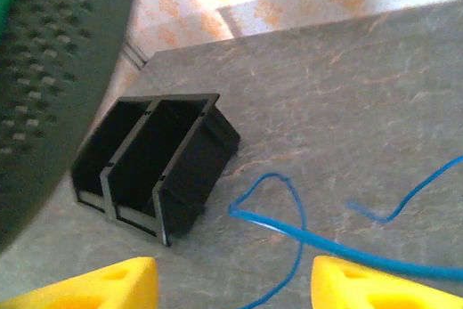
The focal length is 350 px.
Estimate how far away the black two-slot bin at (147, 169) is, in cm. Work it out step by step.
True size ~ 18.4 cm
Edge pixels: (120, 221), (188, 96)
Apparent size = sqrt((188 - 120)**2 + (221 - 96)**2) = 142 px
Depth = focal length * true size / apparent size = 350 * 18.4 / 142 = 45.4 cm
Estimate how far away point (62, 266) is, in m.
0.51
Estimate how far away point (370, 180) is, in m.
0.33
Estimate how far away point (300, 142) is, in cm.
41.0
